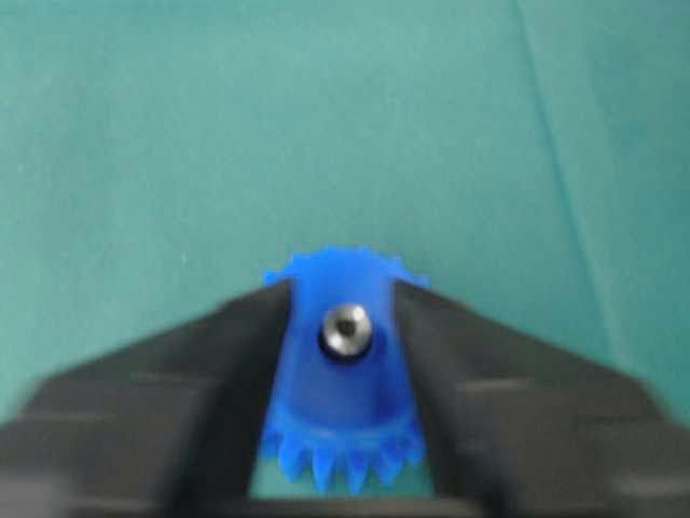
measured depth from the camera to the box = not found
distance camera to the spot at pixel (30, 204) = 9.3 inches
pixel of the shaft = (345, 330)
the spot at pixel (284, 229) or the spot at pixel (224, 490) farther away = the spot at pixel (284, 229)
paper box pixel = can't see any paper box
